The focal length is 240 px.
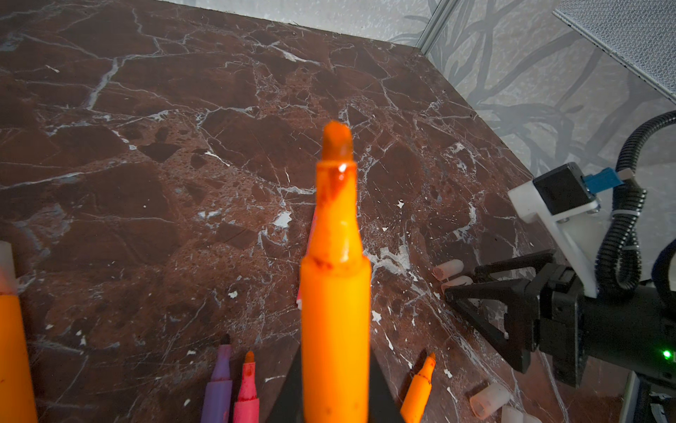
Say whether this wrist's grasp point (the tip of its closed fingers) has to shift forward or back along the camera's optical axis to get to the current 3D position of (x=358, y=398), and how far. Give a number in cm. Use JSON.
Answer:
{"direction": "back", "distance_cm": 3.8}

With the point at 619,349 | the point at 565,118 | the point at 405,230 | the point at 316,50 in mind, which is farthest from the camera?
the point at 565,118

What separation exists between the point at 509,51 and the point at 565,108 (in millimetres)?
176

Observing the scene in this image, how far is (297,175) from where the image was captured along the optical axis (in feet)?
0.896

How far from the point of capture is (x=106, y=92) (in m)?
0.236

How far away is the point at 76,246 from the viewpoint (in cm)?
16.6

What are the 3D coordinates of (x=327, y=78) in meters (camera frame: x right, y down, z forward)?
(-0.016, -0.210, 0.405)

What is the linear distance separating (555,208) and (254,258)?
9.69 inches

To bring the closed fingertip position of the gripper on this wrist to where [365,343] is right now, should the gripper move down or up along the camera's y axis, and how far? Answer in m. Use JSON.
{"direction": "up", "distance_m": 0.021}

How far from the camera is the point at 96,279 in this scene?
0.162 m

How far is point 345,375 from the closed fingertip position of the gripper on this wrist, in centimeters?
4.2

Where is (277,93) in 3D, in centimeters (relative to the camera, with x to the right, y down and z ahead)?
(-8.3, -15.3, 33.4)

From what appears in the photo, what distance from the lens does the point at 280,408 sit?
0.060m

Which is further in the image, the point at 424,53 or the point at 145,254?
the point at 424,53

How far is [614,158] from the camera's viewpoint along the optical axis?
47.1 cm

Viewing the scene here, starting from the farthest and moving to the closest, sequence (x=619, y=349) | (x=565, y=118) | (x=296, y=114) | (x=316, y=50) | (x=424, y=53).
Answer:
(x=424, y=53) → (x=565, y=118) → (x=316, y=50) → (x=296, y=114) → (x=619, y=349)

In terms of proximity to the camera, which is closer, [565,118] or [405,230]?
[405,230]

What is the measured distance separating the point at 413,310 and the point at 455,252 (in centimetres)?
10.7

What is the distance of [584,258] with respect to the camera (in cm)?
18.1

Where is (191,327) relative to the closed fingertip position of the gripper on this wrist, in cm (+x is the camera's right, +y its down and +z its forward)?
(-10.2, 2.6, 7.3)

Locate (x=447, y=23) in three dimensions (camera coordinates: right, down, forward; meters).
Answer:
(0.304, -0.483, 0.655)

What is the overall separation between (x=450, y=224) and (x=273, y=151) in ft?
0.819

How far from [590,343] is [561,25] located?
612mm

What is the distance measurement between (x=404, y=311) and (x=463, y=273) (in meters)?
0.107

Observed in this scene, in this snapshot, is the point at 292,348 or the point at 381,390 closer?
the point at 381,390

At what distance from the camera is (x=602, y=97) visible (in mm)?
465

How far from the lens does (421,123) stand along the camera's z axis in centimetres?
44.5
